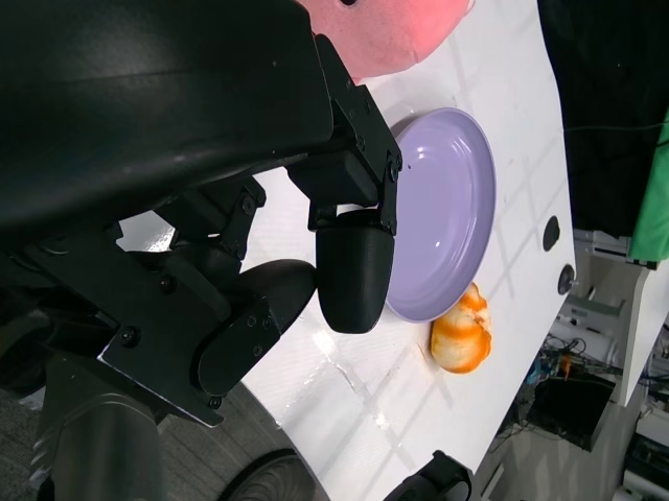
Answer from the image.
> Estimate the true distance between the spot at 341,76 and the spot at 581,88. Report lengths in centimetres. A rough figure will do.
86
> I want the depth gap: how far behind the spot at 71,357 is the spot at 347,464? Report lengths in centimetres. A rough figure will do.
34
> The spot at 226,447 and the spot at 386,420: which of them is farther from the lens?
spot at 226,447
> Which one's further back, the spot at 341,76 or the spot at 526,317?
spot at 526,317
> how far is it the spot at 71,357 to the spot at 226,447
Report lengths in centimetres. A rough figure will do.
117
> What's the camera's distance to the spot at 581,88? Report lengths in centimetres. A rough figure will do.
78
